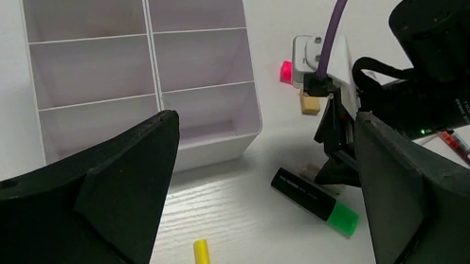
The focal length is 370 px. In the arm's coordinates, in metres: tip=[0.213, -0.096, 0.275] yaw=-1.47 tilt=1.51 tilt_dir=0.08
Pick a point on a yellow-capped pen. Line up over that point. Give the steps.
Yellow-capped pen: at (202, 253)
Going straight down, the gripper lands at: (181, 246)
Offset right in the image ≈ 0.021 m
Offset up in the image ≈ -0.005 m
Image right, in the arm's axes = (cos(yaw), sin(yaw)) = (cos(-1.47), sin(-1.47)) = (0.101, -0.995)
Image up, in the arm's axes = (-sin(yaw), cos(yaw)) = (0.995, 0.101)
Move = offset right × image right + offset up × image up = 0.021 × (0.101, -0.995) + (-0.005) × (0.995, 0.101) = (-0.003, -0.021) m
Target = tip + move = (0.213, -0.096) + (-0.003, -0.021) = (0.210, -0.117) m
Length of the move = √((-0.003)² + (-0.021)²) = 0.021 m
Lined up before moving (within 0.02 m)? 0.021 ≥ 0.02, so no
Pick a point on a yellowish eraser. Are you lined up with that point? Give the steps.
Yellowish eraser: at (309, 104)
Going straight down, the gripper lands at: (181, 246)
Offset right in the image ≈ 0.133 m
Offset up in the image ≈ 0.176 m
Image right, in the arm's axes = (cos(yaw), sin(yaw)) = (cos(-1.47), sin(-1.47)) = (0.101, -0.995)
Image up, in the arm's axes = (-sin(yaw), cos(yaw)) = (0.995, 0.101)
Move = offset right × image right + offset up × image up = 0.133 × (0.101, -0.995) + 0.176 × (0.995, 0.101) = (0.189, -0.115) m
Target = tip + move = (0.213, -0.096) + (0.189, -0.115) = (0.402, -0.211) m
Length of the move = √(0.189² + (-0.115)²) = 0.221 m
Lined up (within 0.02 m)? 0.221 ≥ 0.02, so no
